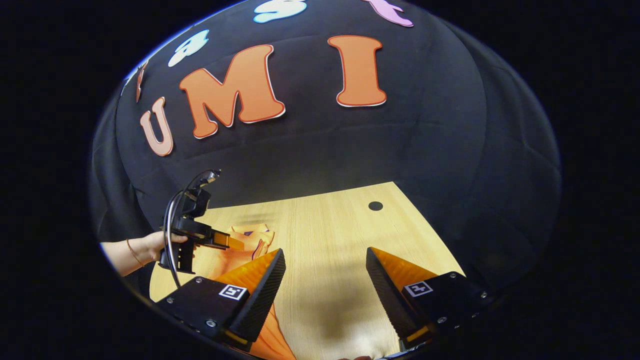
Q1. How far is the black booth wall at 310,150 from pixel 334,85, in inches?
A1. 10.3 inches

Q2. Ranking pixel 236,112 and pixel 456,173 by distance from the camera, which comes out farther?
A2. pixel 456,173

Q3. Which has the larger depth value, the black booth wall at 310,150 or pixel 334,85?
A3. the black booth wall at 310,150

